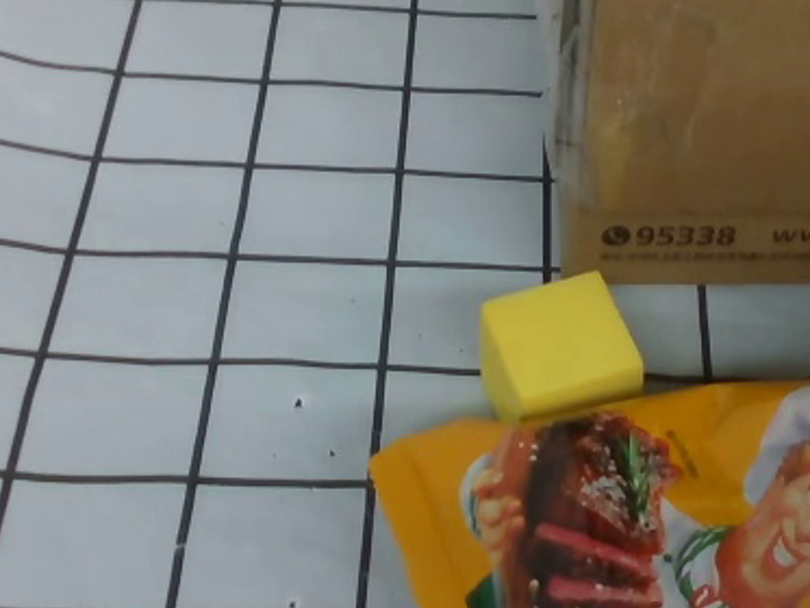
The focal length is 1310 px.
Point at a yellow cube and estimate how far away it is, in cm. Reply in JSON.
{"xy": [559, 350], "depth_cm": 35.5}
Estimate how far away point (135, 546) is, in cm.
35.6
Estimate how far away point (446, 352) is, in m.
0.400
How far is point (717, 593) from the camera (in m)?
0.287
